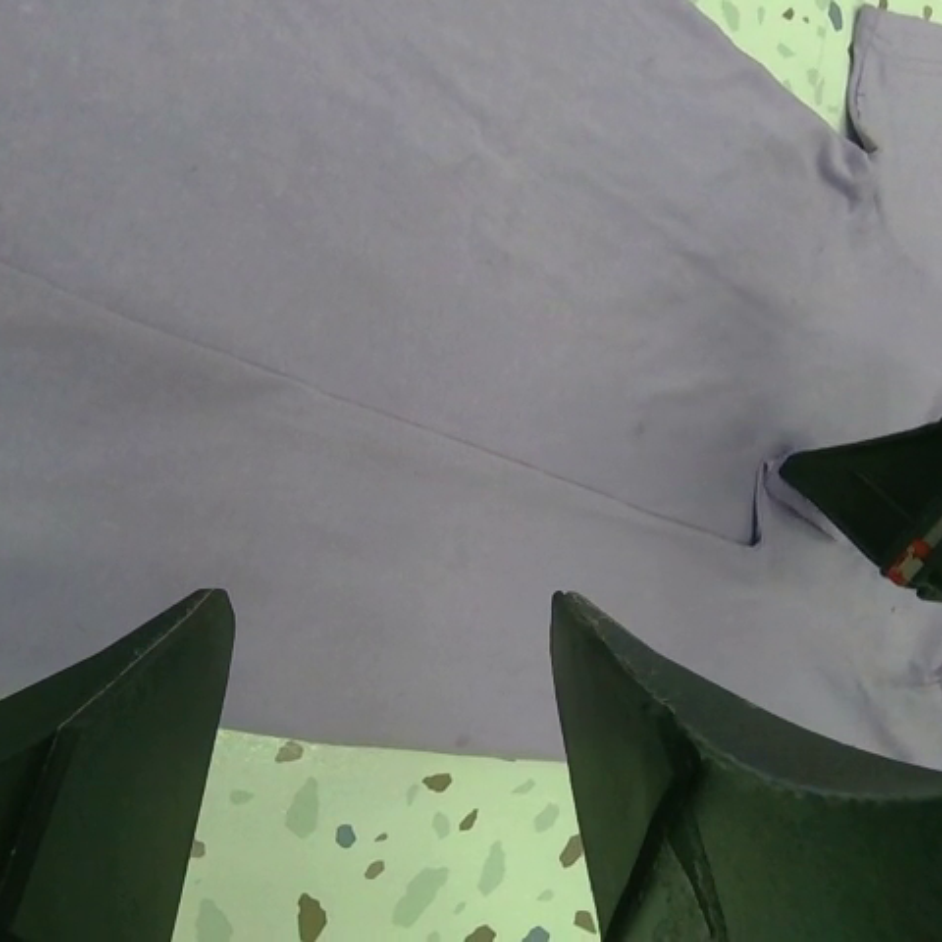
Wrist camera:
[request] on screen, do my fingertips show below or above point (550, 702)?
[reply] above
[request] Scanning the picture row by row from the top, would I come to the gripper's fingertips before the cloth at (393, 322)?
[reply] no
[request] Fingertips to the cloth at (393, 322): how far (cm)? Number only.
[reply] 15.5
